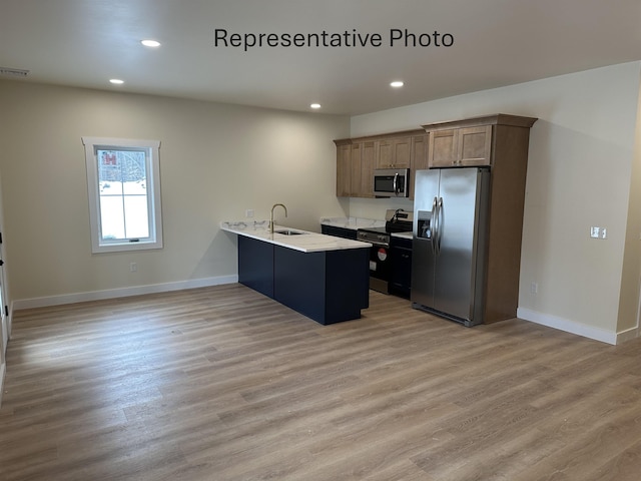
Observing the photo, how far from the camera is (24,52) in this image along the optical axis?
3.83 metres

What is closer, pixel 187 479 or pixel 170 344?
pixel 187 479

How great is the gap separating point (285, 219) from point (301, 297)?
2.28 metres

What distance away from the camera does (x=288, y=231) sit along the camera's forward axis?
6.10m

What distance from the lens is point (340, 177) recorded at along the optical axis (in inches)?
292

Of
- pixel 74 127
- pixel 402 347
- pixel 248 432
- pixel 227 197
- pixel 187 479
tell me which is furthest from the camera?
pixel 227 197

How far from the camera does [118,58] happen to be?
3.98m

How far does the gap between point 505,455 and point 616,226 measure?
9.14ft

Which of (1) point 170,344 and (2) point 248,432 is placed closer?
(2) point 248,432

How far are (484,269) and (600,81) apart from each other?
84.2 inches

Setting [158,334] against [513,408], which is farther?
[158,334]

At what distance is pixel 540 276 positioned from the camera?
4.83 m

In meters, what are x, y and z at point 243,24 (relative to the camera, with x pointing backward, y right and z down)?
(-3.12, -0.55, -1.56)

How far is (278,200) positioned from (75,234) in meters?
2.89

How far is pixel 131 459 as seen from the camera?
2.44m

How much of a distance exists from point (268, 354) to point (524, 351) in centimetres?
240

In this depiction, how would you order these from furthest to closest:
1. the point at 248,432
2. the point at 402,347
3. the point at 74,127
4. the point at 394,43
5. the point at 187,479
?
the point at 74,127 > the point at 402,347 > the point at 394,43 > the point at 248,432 > the point at 187,479

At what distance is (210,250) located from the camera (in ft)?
21.1

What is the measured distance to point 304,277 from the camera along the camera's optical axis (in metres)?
4.96

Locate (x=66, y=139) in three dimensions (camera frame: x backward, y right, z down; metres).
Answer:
(-5.29, -3.11, -1.23)

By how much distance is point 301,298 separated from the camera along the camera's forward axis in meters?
5.07

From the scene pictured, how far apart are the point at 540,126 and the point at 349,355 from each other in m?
3.22

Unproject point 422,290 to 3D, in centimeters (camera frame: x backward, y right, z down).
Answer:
(-525, 124, 60)
